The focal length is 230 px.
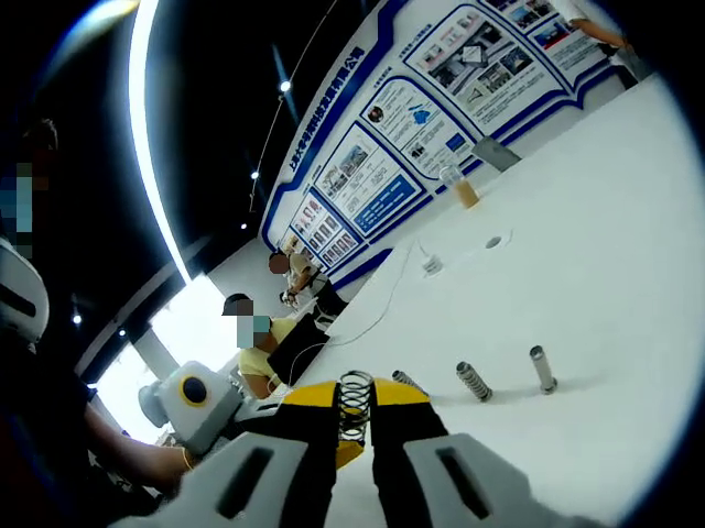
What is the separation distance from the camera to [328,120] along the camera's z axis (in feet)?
7.277

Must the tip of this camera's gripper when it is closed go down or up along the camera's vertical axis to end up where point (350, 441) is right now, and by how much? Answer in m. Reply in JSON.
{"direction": "down", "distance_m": 0.029}

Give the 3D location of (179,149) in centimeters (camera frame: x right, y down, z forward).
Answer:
(-208.5, -145.0, 183.1)

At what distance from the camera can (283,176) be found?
322.5 centimetres

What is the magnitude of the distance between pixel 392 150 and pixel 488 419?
2400 millimetres

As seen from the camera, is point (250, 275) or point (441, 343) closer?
point (441, 343)

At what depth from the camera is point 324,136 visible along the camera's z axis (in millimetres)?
2408

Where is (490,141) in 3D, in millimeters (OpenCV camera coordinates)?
(772, -753, 1011)

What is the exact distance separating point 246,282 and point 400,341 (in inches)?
186.06

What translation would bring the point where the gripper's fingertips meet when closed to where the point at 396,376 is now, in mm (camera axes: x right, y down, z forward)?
(42, 59, 120)

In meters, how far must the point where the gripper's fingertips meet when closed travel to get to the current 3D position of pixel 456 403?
0.156

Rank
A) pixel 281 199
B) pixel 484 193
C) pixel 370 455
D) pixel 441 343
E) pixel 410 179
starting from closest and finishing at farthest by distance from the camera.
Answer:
pixel 370 455 < pixel 441 343 < pixel 484 193 < pixel 410 179 < pixel 281 199

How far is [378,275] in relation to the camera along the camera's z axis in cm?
102.5

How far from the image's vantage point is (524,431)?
11.7cm

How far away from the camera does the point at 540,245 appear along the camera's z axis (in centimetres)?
28.5

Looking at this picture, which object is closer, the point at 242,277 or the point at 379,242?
the point at 379,242

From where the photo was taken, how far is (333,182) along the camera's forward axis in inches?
110.60

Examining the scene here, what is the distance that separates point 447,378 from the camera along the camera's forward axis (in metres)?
0.250

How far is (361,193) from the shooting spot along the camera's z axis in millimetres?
2694

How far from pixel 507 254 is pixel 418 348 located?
0.761 feet

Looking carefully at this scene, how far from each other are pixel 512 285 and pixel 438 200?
7.099 feet

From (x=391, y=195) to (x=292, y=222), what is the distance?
2022 mm

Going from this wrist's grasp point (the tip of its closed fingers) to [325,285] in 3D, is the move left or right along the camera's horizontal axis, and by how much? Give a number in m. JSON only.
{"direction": "left", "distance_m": 0.347}

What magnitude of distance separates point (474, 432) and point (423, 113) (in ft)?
7.379

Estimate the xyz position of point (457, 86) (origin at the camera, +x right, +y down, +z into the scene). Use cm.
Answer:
(84.7, -155.7, 132.8)

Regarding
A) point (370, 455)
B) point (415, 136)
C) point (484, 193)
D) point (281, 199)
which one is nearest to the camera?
point (370, 455)

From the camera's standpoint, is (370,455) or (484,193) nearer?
(370,455)
